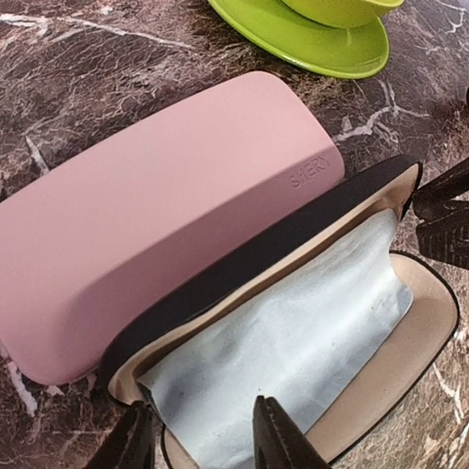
the pink case near <147, 206> camera distance:
11.8 centimetres
sideways offset of the blue cloth near <282, 342> from fingertips:
right by 3.3 centimetres
the black case near <263, 253> sideways correction:
right by 1.6 centimetres
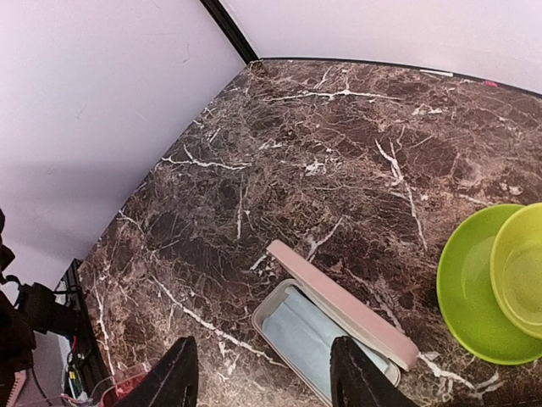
the green plate near <474, 288> camera distance:
21.1 centimetres
sideways offset of the green plate near <474, 288> from fingertips:
right by 19.4 centimetres
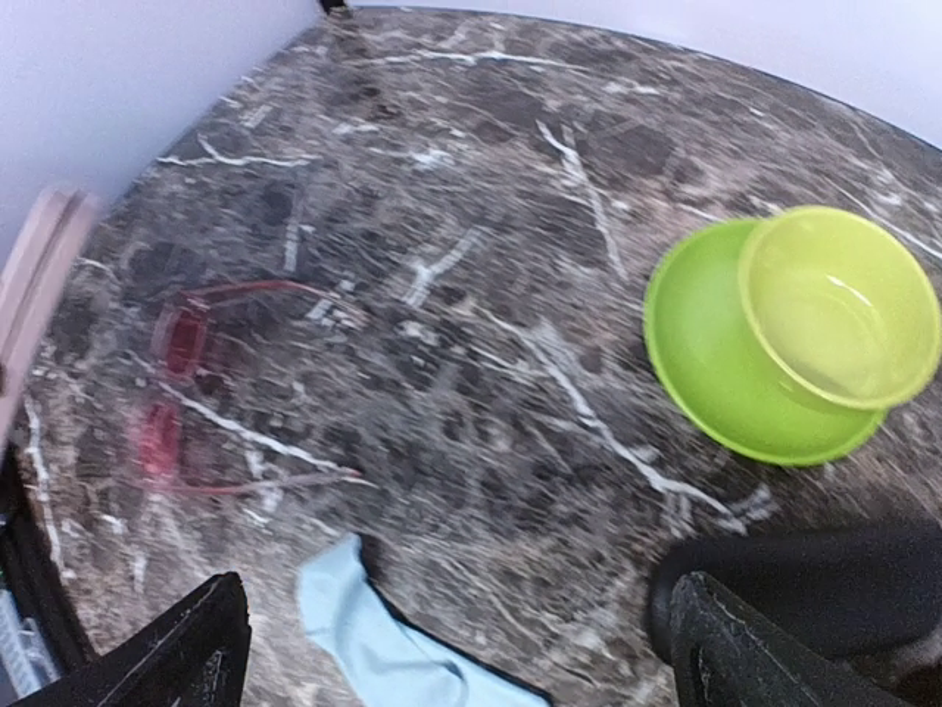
the black case near <824, 575> camera distance:
16.1 centimetres
sideways offset of the black case near <824, 575> from fingertips:
right by 15.6 centimetres
